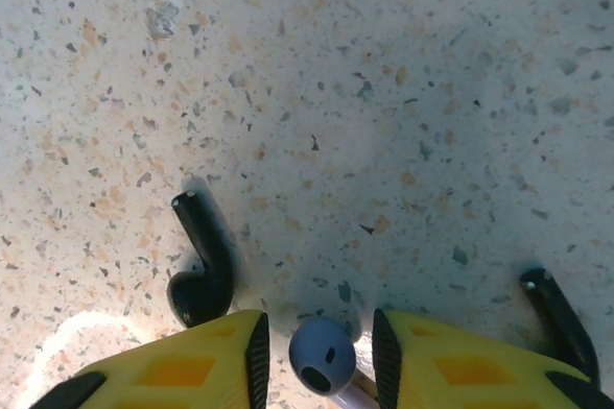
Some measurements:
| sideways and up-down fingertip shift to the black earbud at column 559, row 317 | 4.8 centimeters to the right; 1.1 centimeters up |
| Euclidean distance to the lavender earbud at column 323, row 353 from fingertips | 0.8 centimeters |
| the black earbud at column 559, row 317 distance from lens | 8.1 centimeters |
